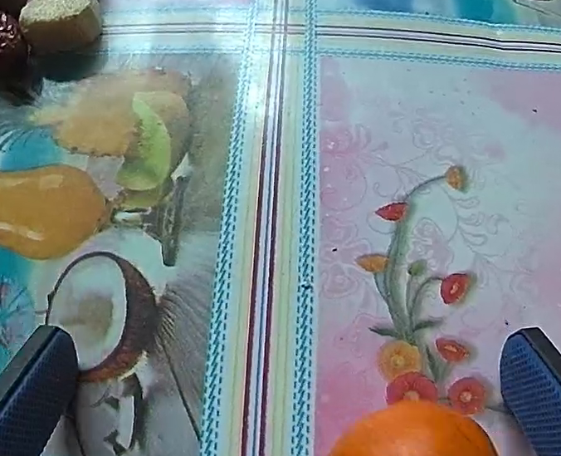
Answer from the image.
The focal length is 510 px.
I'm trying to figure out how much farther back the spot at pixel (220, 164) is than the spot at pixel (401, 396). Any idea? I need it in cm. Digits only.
2.7
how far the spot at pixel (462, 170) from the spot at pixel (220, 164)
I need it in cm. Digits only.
6.7
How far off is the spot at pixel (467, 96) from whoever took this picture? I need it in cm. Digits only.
14.7
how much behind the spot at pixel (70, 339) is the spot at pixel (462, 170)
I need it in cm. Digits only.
2.5
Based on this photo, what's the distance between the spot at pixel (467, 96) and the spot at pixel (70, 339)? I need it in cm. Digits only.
13.1
